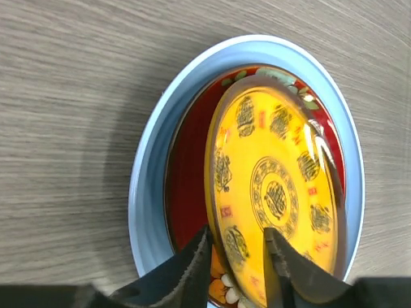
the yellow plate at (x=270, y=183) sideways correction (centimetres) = right by 1.9
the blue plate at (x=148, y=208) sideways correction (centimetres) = left by 4.4
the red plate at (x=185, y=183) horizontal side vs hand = left
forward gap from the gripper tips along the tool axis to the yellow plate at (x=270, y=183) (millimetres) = 52
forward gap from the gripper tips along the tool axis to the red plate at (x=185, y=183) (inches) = 0.9
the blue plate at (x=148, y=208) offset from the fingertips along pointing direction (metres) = 0.011
